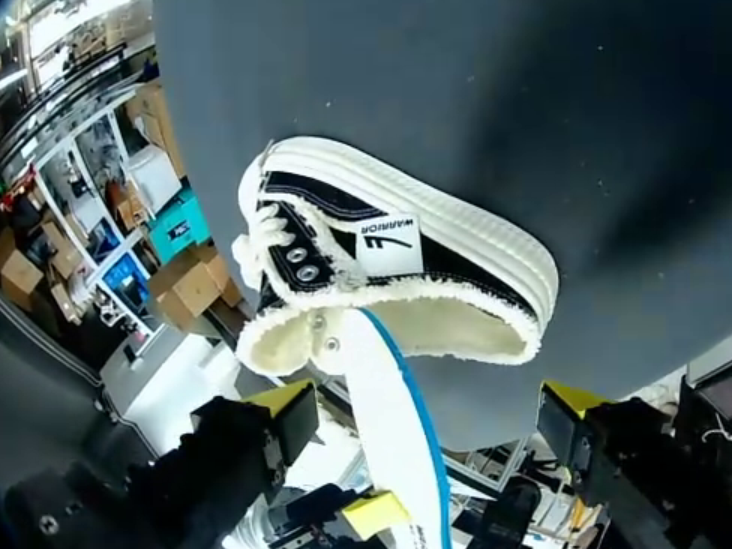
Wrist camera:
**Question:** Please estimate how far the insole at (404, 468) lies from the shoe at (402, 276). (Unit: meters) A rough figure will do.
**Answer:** 0.10 meters

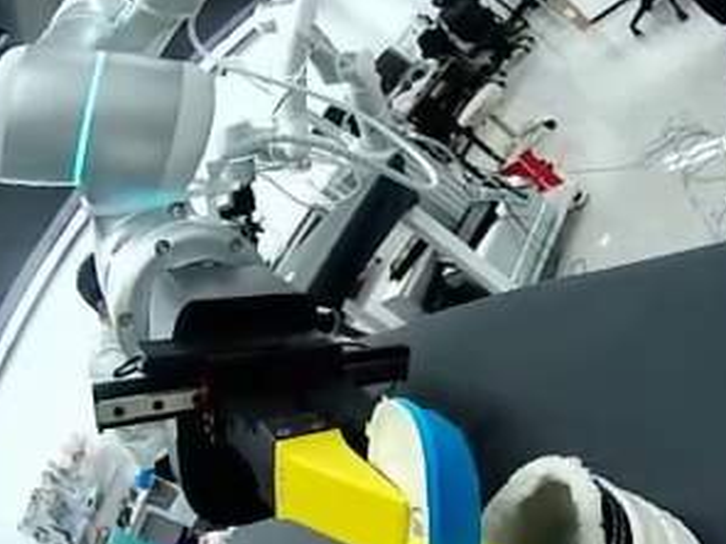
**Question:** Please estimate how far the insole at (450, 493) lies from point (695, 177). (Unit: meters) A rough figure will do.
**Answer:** 1.73 meters

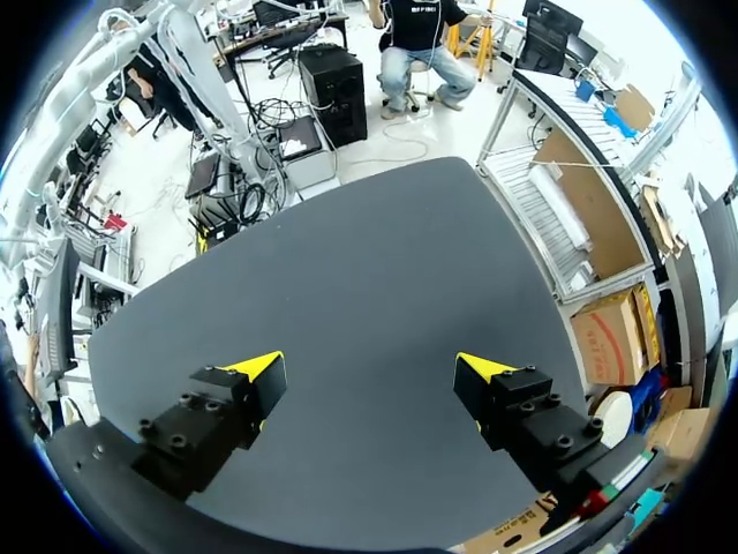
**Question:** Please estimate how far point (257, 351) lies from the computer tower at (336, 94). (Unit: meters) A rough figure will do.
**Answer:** 1.25 meters

